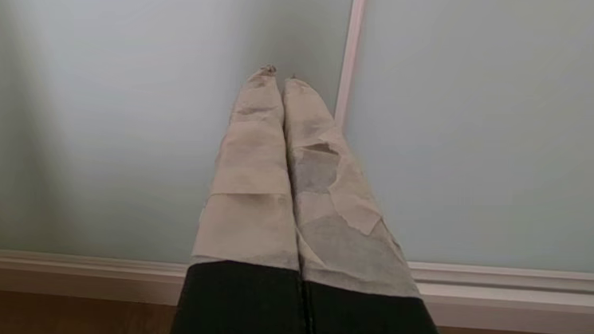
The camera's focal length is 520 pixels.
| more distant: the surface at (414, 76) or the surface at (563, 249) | the surface at (563, 249) |
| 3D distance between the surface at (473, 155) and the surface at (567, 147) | 4.3in |
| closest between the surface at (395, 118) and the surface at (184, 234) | the surface at (395, 118) |
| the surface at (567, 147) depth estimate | 26.5in |
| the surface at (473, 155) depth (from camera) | 26.9in |
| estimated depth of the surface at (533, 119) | 25.6in |
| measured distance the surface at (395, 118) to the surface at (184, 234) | 13.9in |
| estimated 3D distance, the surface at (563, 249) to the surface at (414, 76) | 13.8in |
